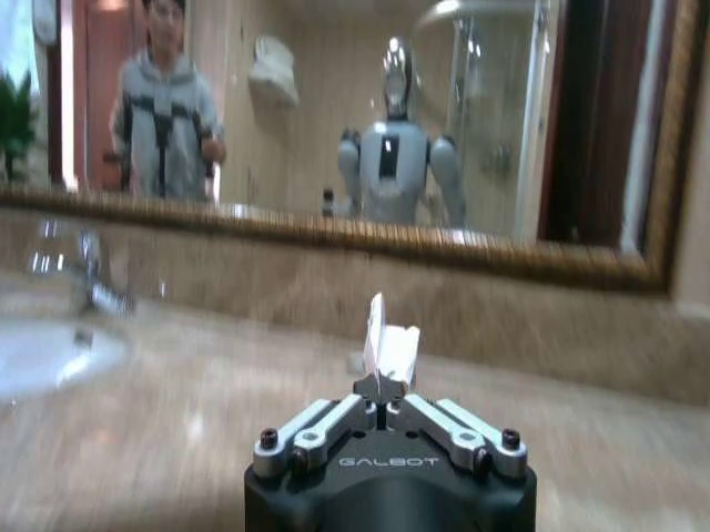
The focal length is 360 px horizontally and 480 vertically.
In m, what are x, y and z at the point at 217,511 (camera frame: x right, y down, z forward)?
(-0.114, 0.145, 0.295)

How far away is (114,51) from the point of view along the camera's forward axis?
222.8cm

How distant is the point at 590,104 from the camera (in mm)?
1526

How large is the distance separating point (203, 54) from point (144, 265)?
6.161 feet

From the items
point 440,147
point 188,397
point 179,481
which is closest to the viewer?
point 179,481

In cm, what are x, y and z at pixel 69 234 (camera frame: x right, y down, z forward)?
(-67.1, -7.3, 83.8)

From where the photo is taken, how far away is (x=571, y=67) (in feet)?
5.069

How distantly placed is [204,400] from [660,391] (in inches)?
27.15

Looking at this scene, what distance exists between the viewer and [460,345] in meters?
0.644

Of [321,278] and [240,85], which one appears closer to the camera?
[321,278]

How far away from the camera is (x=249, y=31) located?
249.9 cm

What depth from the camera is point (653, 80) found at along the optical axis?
544 mm

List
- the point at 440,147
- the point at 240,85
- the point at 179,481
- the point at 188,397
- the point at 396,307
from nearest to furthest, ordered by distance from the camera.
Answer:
the point at 179,481 → the point at 188,397 → the point at 396,307 → the point at 440,147 → the point at 240,85

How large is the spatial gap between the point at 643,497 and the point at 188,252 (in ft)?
2.604

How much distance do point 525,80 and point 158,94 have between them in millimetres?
2097

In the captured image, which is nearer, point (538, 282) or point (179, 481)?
point (179, 481)

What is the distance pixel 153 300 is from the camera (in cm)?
79.8

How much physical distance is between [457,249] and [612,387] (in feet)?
0.996

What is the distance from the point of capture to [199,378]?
1.654 ft

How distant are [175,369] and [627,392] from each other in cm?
71.1

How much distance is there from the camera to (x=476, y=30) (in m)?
2.381

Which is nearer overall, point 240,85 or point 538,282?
point 538,282

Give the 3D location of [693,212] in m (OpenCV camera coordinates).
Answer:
(0.515, -0.073, 0.548)
